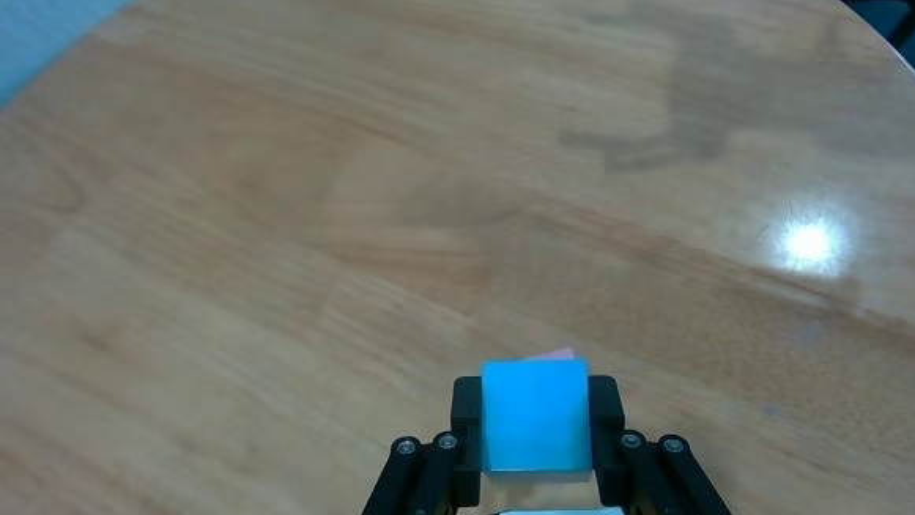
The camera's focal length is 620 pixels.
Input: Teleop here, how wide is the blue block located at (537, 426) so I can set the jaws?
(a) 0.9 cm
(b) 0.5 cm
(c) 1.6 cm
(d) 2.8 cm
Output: d
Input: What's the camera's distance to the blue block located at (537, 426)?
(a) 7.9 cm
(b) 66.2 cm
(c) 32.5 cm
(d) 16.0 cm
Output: d
